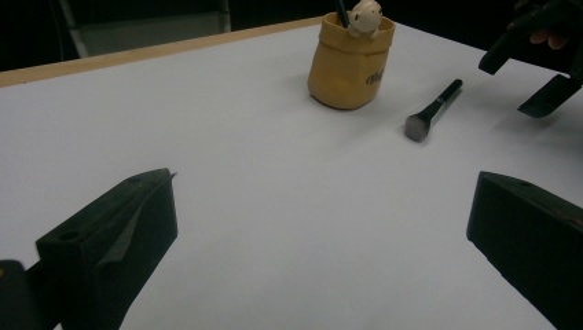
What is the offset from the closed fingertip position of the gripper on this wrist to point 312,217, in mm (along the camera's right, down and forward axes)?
(5, 28, 90)

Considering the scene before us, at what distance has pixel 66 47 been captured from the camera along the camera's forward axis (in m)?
1.373

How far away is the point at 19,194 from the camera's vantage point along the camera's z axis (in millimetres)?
199

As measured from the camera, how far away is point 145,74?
34.7cm

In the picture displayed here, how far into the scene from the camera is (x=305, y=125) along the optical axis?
0.948 feet

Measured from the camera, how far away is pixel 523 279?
0.241ft

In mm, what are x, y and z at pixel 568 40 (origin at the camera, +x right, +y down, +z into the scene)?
(267, -121, 287)

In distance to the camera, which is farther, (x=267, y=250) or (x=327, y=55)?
(x=327, y=55)

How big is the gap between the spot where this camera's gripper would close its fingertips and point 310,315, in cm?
8.1

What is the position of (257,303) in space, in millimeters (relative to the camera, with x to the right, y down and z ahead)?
(-18, 72, 157)

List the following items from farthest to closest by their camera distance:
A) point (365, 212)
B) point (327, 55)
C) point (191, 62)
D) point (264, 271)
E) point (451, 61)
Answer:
point (451, 61)
point (191, 62)
point (327, 55)
point (365, 212)
point (264, 271)

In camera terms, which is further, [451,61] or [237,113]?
[451,61]

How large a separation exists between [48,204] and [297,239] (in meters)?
0.165

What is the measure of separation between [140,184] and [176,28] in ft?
5.917

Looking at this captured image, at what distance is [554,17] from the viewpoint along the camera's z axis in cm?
27.2

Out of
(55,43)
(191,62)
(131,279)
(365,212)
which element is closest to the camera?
(131,279)

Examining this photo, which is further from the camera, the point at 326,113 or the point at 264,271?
the point at 326,113

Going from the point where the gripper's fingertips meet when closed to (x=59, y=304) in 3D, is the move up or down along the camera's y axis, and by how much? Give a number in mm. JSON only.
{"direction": "down", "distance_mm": 19}

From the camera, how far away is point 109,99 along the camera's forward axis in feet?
0.982

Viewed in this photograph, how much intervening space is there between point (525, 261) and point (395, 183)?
165mm

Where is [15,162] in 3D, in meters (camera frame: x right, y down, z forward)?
(-0.206, -0.002, 0.221)

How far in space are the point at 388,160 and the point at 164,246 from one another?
0.213 meters

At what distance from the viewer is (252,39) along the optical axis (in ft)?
1.537

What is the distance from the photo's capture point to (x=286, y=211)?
206 mm

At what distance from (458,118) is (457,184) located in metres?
0.112

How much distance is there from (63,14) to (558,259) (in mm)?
1734

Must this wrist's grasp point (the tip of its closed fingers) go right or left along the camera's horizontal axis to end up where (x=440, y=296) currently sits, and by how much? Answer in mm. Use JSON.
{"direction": "right", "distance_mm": 74}
